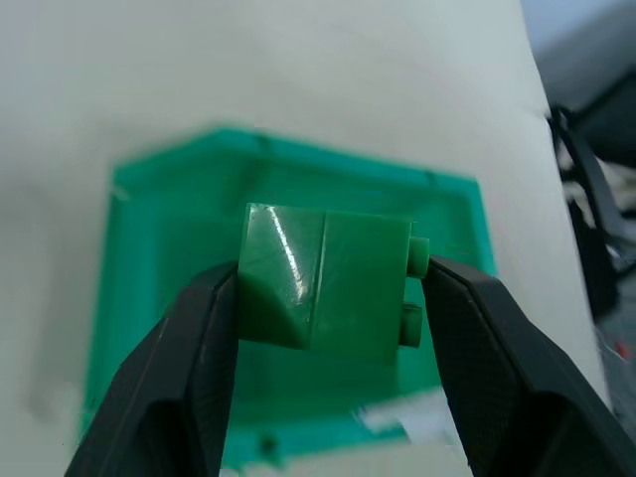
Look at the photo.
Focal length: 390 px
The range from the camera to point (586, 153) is 80.7 centimetres.
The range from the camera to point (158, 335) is 6.6 centimetres.
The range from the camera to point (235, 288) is 8.9 centimetres.
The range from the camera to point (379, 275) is 8.9 centimetres.
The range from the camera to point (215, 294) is 7.6 centimetres.
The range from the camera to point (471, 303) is 7.3 centimetres.
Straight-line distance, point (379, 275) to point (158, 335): 4.8 centimetres.
